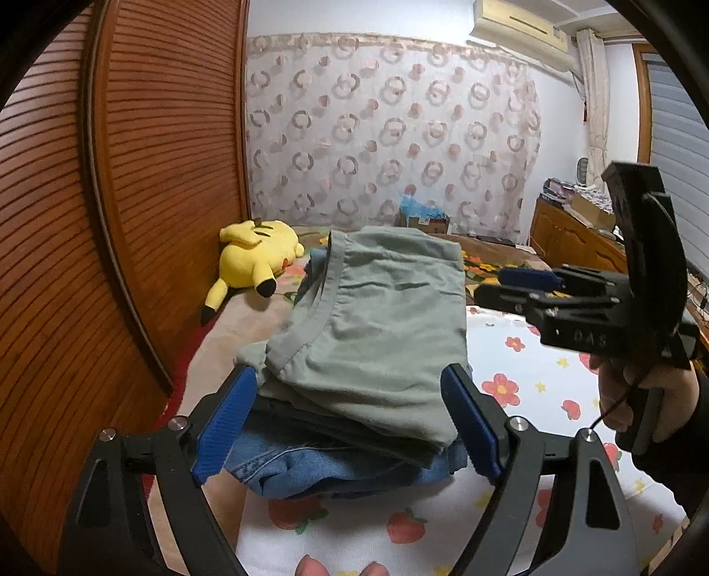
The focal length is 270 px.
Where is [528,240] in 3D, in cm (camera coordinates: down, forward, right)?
(-51.3, 196.7, 157.2)

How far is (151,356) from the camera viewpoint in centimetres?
56.1

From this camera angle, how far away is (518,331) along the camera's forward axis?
369mm

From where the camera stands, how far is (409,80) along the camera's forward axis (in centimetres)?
142.9

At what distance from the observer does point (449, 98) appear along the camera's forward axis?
1466 mm

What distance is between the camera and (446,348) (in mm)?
178

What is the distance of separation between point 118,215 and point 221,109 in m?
0.60

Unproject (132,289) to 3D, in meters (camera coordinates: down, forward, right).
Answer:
(-0.024, 0.482, -0.485)

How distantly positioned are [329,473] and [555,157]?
2566 mm

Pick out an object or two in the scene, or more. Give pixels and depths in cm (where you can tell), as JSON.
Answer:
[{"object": "yellow plush toy", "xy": [255, 262], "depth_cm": 80.5}, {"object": "cardboard box", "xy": [425, 223]}, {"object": "white flowered sheet", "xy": [509, 354], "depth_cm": 32.9}, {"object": "slatted wooden wardrobe door", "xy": [132, 177], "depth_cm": 43.3}]

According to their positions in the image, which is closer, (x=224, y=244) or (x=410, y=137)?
(x=224, y=244)

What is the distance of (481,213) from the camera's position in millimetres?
1885

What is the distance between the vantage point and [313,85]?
4.936 ft

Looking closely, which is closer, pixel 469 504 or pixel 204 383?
pixel 469 504

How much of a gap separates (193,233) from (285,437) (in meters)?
0.77

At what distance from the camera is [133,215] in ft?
1.52

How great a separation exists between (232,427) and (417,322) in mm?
152

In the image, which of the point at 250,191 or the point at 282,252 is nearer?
the point at 282,252
